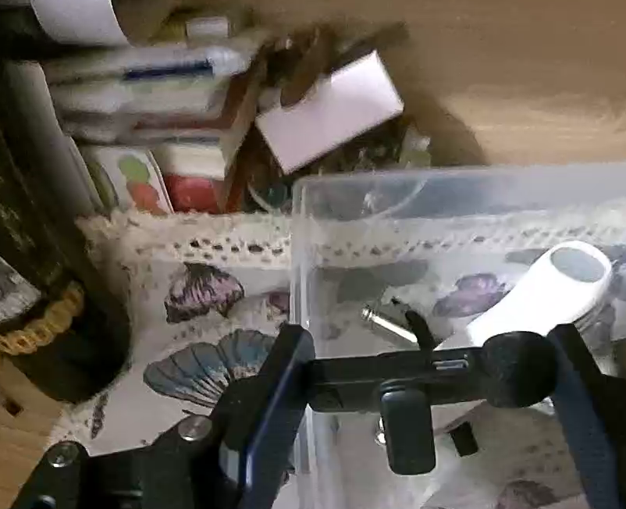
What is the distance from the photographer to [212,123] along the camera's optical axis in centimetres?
20.7

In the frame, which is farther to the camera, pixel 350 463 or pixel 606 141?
pixel 606 141

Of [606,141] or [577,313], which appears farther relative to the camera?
[606,141]

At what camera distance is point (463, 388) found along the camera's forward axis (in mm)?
104

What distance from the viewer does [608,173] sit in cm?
21.0

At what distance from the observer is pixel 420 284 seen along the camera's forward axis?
0.258 m

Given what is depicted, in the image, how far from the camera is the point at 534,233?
0.264 metres

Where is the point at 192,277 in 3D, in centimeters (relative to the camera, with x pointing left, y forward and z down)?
(6.5, 25.2, 1.3)

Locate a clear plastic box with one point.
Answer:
(306,256)

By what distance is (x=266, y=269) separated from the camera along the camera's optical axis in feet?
0.820

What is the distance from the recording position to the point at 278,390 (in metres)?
0.096

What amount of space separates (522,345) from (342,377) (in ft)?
0.139

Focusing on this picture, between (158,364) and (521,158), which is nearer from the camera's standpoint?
(158,364)

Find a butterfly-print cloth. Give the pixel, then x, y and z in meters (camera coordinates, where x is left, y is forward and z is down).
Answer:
(212, 357), at (0.050, 0.228, 0.050)

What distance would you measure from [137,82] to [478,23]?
205 mm

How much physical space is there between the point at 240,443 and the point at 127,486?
0.024 m

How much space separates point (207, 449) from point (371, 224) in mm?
178

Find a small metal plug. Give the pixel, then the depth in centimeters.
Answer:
(388, 326), 22.6 centimeters

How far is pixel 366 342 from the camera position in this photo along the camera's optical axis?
235mm

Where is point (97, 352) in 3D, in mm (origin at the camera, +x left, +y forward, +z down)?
(112, 225, 50)
